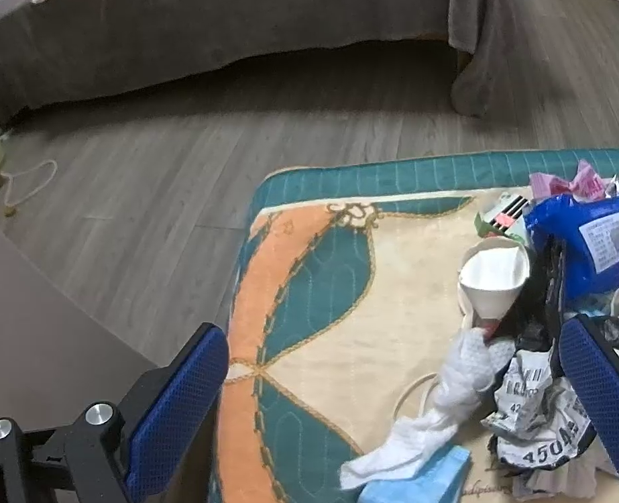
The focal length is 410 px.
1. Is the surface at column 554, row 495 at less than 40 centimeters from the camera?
Yep
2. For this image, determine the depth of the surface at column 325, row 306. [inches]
Approx. 13.6 inches
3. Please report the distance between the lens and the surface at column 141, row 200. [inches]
Approx. 33.8 inches
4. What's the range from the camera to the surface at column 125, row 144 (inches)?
Approx. 39.8 inches
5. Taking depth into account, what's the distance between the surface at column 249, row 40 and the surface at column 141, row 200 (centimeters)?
Approx. 42.9 centimeters
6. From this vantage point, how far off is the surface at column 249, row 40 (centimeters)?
Approx. 84.5 centimeters
